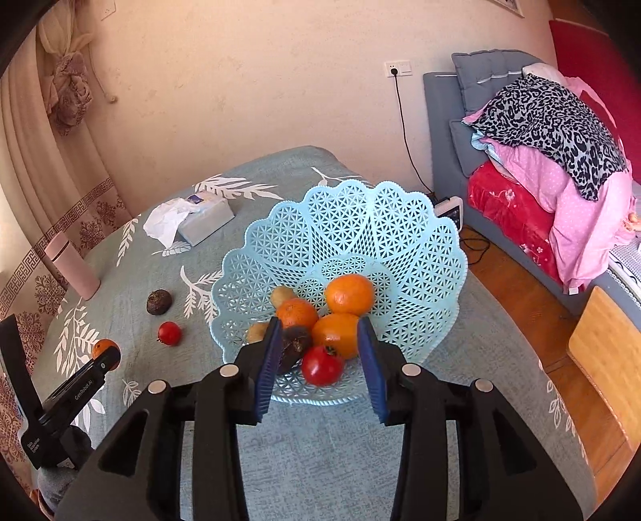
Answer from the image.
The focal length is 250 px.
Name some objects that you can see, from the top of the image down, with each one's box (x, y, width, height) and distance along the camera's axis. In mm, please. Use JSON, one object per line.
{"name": "gray pillow", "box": [450, 120, 38, 58], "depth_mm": 1067}
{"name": "light blue plastic basket", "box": [211, 180, 256, 225], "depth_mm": 212}
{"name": "tissue pack", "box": [177, 192, 57, 54], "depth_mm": 378}
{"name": "small brown fruit", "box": [270, 286, 26, 23], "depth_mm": 226}
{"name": "small brown fruit", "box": [146, 289, 27, 26], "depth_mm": 276}
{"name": "red tomato", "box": [158, 321, 24, 25], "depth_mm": 231}
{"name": "small brown fruit", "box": [246, 322, 23, 21], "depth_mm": 183}
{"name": "red tomato", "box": [301, 345, 44, 41], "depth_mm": 148}

